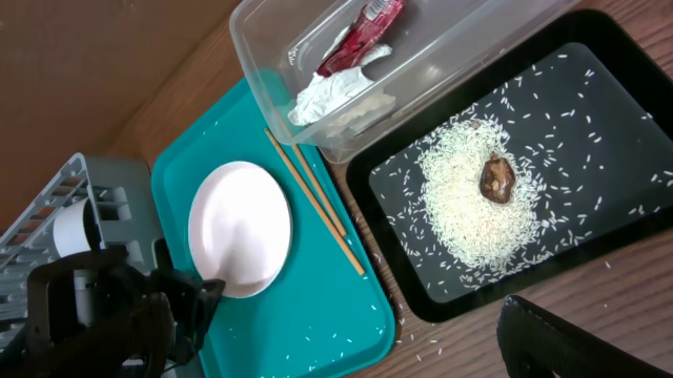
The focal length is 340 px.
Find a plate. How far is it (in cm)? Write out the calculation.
Pixel: (239, 231)
Endpoints: (239, 162), (239, 297)
Apparent span = 297 − 162 = 135 px
Actual span ≈ 18.7 cm
Depth = focal length × actual span ÷ apparent span = 340 × 18.7 ÷ 135 = 47.1 cm
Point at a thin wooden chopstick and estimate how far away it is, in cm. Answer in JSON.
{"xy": [281, 153], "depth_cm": 46.1}
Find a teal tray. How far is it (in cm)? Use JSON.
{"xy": [311, 330], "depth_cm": 41.8}
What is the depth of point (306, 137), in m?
0.338
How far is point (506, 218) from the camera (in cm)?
32.7
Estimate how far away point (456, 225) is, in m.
0.348
